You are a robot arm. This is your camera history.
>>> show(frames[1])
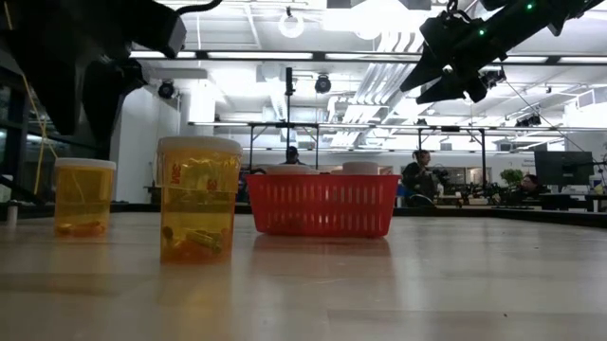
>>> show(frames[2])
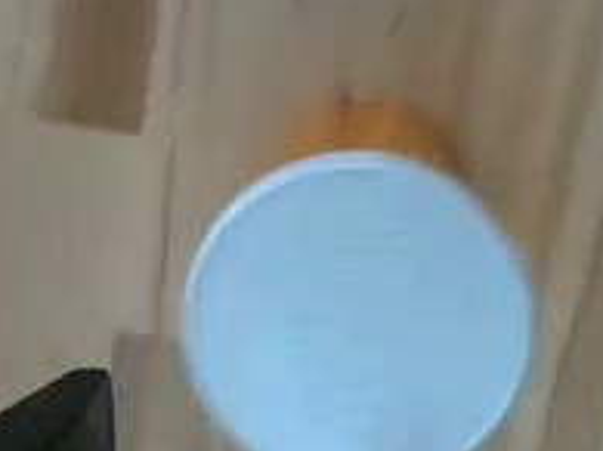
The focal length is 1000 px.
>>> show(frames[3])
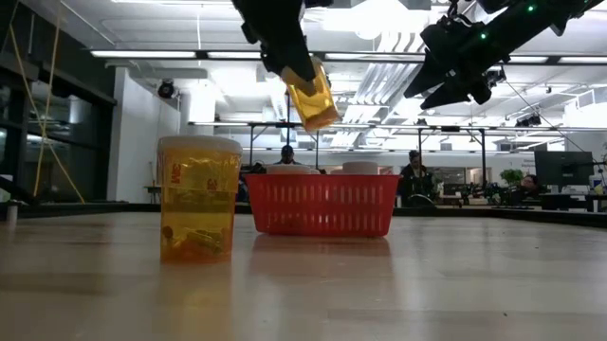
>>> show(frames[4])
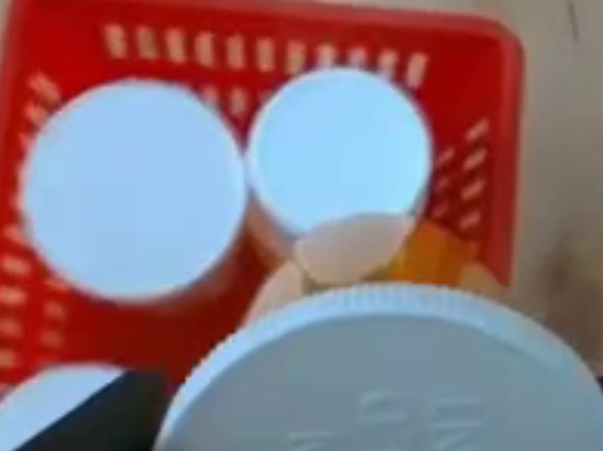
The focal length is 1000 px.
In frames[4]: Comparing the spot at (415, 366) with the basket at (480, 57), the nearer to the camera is the spot at (415, 366).
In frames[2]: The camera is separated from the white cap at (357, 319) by 13.0 cm.
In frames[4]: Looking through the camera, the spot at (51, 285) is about 23.8 cm away.
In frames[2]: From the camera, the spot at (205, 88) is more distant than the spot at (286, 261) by 5.8 cm.
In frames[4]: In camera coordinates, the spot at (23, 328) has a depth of 22.8 cm.
